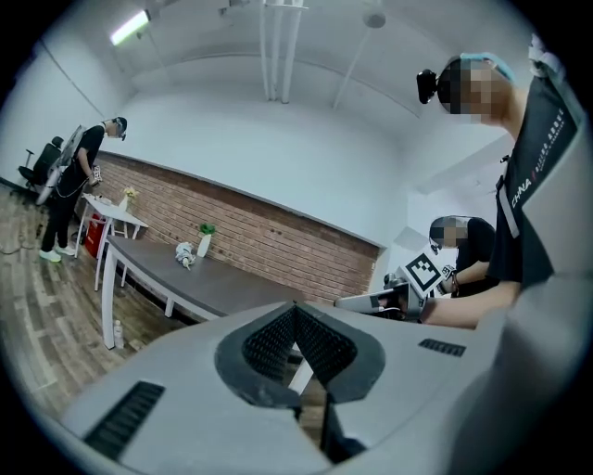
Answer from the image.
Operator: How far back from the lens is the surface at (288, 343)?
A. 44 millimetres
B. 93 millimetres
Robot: B. 93 millimetres
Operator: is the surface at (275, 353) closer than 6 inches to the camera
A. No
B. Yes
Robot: B. Yes
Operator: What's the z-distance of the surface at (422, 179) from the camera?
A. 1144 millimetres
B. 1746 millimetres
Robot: A. 1144 millimetres
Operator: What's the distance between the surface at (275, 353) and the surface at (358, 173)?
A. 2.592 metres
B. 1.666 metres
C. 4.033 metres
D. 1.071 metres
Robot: B. 1.666 metres
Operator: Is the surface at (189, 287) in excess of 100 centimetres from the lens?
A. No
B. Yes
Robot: A. No
